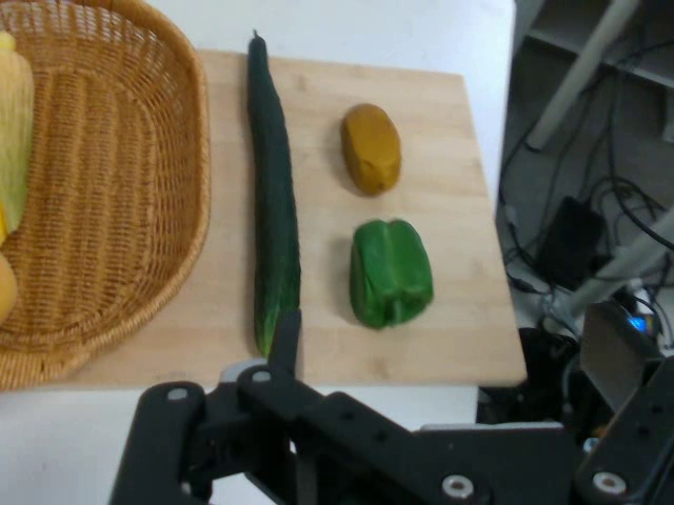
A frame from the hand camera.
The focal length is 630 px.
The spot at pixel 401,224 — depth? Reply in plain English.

The estimated depth of the spot at pixel 401,224 from the camera is 53.0 cm.

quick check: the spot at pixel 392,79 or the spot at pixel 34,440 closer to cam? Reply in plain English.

Of the spot at pixel 34,440 and the spot at pixel 392,79, the one nearer the lens is the spot at pixel 34,440.

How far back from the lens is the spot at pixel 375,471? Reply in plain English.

The camera's distance to the spot at pixel 375,471 comes out to 10.1 cm.

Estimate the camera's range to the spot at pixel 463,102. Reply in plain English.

The spot at pixel 463,102 appears at a camera distance of 70.0 cm.

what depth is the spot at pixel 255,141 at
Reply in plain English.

The camera is separated from the spot at pixel 255,141 by 59.4 cm.

